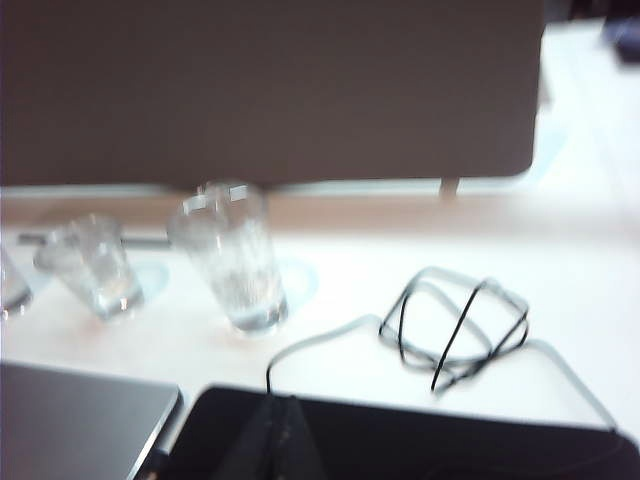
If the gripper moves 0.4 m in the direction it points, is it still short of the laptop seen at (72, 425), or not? No.
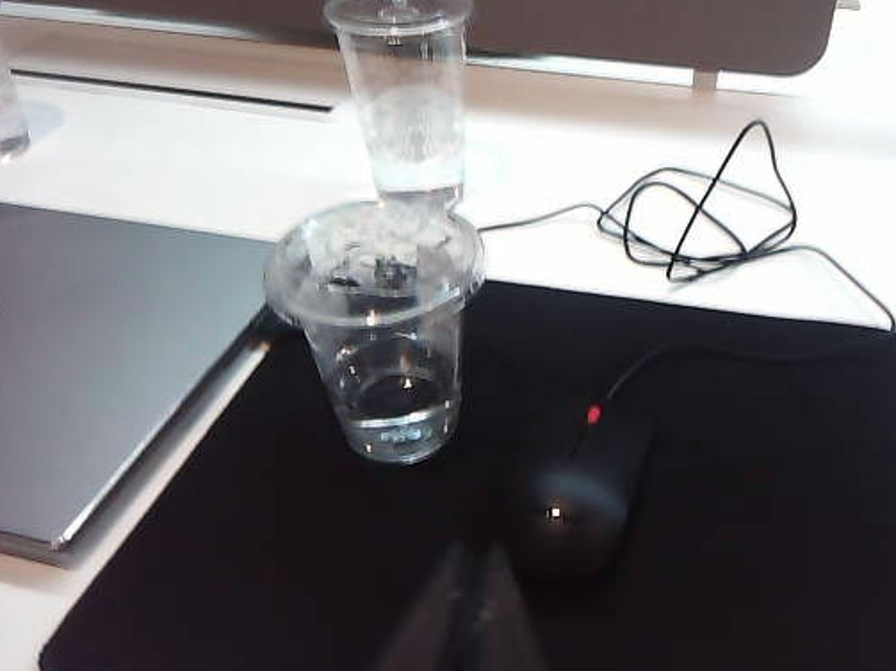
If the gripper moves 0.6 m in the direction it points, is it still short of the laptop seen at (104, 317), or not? No.
